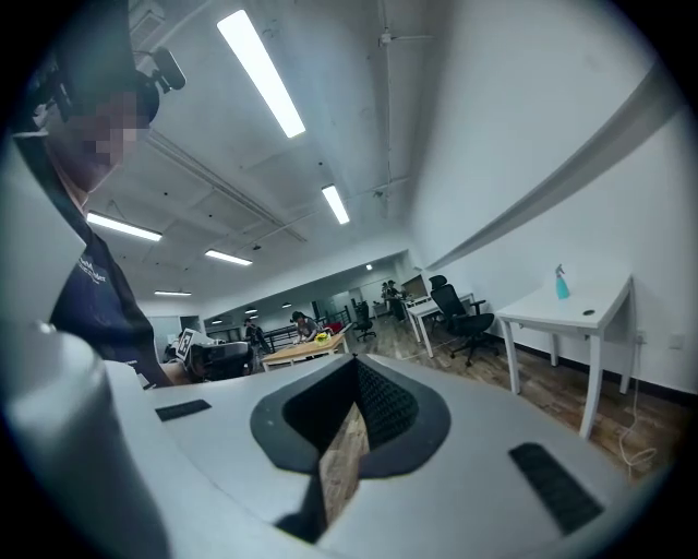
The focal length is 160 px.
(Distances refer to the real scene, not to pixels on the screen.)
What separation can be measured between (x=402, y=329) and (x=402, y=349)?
1527mm

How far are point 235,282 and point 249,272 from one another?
665 millimetres

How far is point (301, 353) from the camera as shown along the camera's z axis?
1960mm

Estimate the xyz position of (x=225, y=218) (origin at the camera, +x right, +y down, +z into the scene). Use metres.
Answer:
(-2.704, -1.153, 2.807)

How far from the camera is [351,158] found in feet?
7.495

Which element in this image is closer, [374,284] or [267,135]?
[267,135]

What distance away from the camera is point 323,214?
12.239 ft

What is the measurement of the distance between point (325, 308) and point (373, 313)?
64.76 inches

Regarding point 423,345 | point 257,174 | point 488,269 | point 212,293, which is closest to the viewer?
point 488,269

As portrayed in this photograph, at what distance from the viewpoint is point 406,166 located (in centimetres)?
247.5

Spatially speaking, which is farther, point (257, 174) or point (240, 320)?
point (240, 320)

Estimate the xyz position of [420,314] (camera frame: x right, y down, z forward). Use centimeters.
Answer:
(96.0, 60.0, 230.3)

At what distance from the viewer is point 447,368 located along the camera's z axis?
1.781 metres

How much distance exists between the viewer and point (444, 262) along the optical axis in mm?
2956

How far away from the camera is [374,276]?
5.415m

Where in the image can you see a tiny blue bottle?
(561, 283)

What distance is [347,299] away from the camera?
213.01 inches

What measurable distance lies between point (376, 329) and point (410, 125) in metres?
5.567
